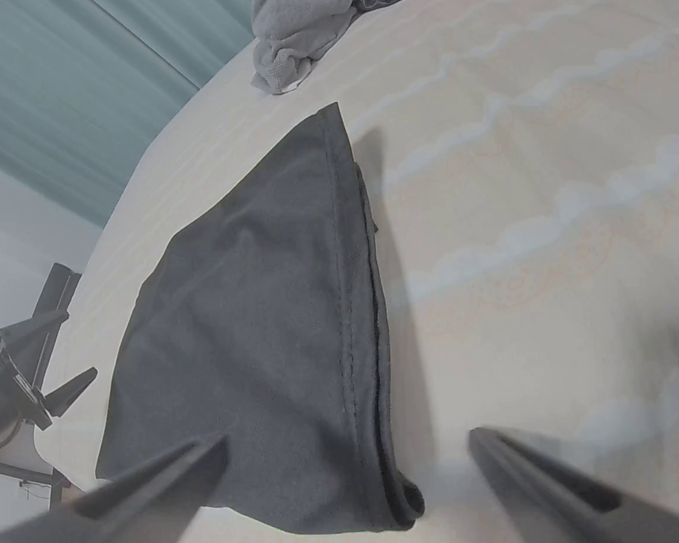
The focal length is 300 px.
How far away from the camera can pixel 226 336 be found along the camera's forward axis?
17.0 centimetres

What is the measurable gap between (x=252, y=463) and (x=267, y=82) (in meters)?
0.423

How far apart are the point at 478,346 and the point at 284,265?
0.108 metres

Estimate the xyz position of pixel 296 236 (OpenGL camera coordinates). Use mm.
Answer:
(-23, 20, -168)

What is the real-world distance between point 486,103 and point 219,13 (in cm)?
164.4

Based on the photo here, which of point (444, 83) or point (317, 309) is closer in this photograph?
point (317, 309)

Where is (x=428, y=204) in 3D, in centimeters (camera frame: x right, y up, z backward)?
(4.5, 3.4, -14.9)

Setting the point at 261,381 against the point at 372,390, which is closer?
the point at 372,390

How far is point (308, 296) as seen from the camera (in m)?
0.148

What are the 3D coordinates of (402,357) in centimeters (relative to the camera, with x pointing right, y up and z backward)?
(2.6, -3.5, -12.0)

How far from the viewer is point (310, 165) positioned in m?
0.179

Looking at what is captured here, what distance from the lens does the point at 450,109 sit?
170 mm

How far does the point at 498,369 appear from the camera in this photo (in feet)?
0.314

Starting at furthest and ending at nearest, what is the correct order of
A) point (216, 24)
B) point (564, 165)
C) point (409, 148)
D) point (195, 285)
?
point (216, 24)
point (195, 285)
point (409, 148)
point (564, 165)

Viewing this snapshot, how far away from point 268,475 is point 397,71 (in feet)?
0.960

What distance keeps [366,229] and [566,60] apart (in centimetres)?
16.0

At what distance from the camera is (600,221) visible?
0.308ft

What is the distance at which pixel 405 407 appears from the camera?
109mm

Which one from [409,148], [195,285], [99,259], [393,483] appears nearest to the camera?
[393,483]

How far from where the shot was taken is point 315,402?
0.392 ft

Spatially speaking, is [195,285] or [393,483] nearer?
[393,483]

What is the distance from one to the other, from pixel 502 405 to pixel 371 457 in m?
0.048

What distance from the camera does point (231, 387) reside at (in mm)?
152
